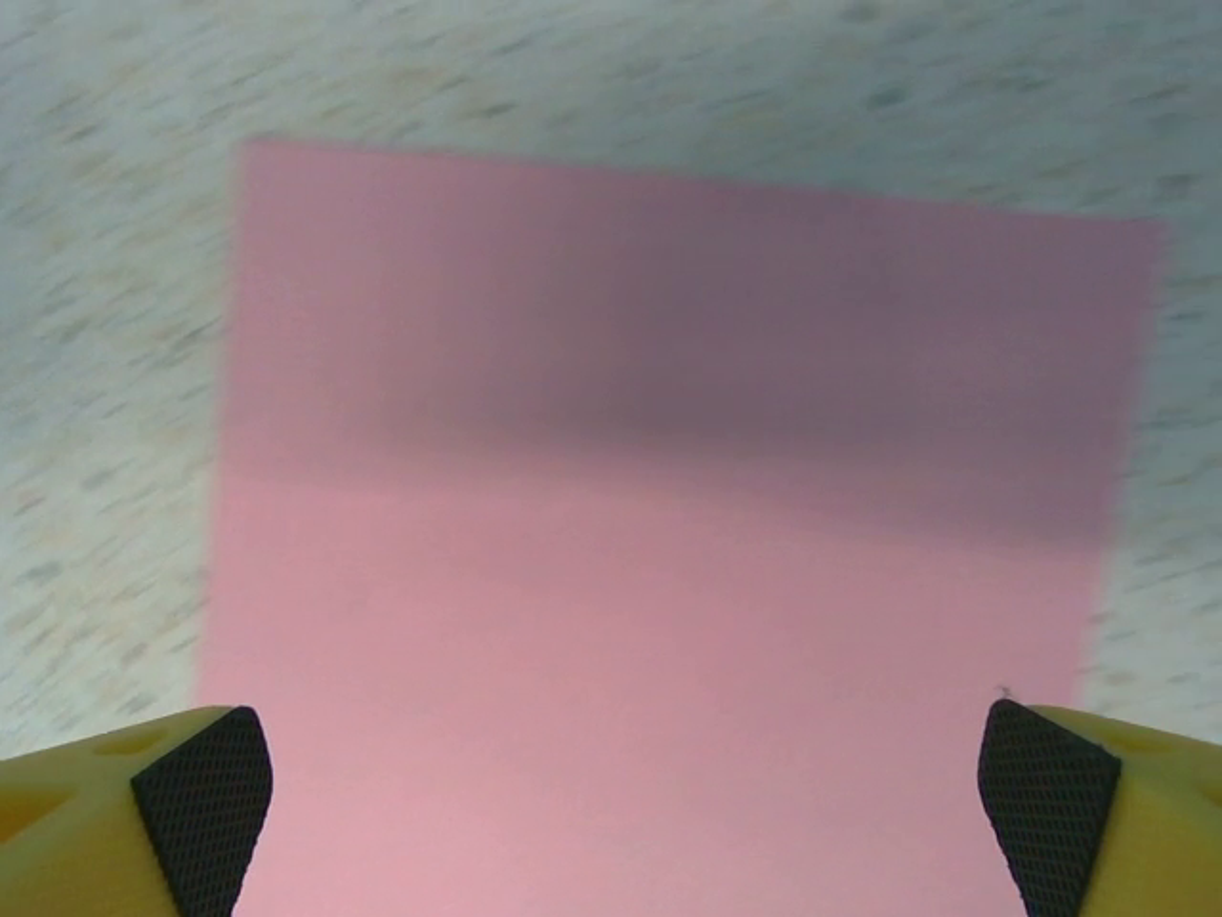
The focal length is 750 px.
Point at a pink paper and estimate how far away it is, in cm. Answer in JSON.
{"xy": [659, 507], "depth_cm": 15.7}
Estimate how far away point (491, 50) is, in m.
0.15
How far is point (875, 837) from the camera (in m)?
0.15
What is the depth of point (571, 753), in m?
0.16
